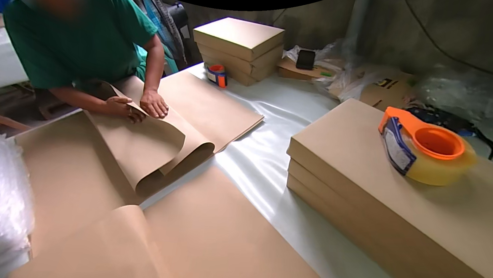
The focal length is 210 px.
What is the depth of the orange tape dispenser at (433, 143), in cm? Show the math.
Opposite edges: (380, 122), (474, 164)
Real size ~ 20.5 cm
Size in pixels = sqrt((474 - 380)**2 + (164 - 122)**2) = 103 px
Distance from the camera = focal length * real size / size in pixels = 210 * 20.5 / 103 = 41.8 cm
